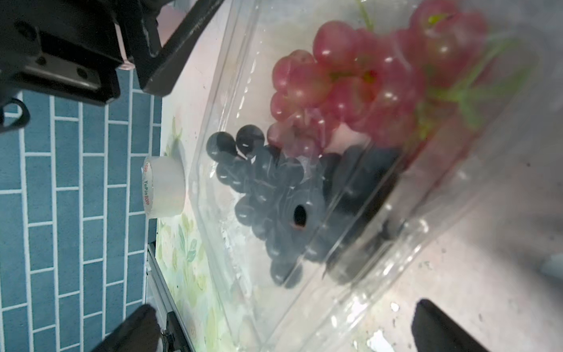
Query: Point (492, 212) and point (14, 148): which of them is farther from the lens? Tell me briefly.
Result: Between point (492, 212) and point (14, 148), the more distant from the lens is point (14, 148).
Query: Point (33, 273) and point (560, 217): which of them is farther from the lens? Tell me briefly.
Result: Between point (33, 273) and point (560, 217), the more distant from the lens is point (33, 273).
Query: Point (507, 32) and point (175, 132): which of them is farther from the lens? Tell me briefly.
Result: Between point (507, 32) and point (175, 132), the more distant from the lens is point (175, 132).
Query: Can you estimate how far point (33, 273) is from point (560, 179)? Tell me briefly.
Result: Straight-line distance, point (560, 179) to point (33, 273): 733 millimeters.
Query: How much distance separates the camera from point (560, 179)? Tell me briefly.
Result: The range from the camera to point (560, 179) is 96 millimeters.
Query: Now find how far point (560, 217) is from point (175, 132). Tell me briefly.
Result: Straight-line distance, point (175, 132) to point (560, 217): 453 millimeters.
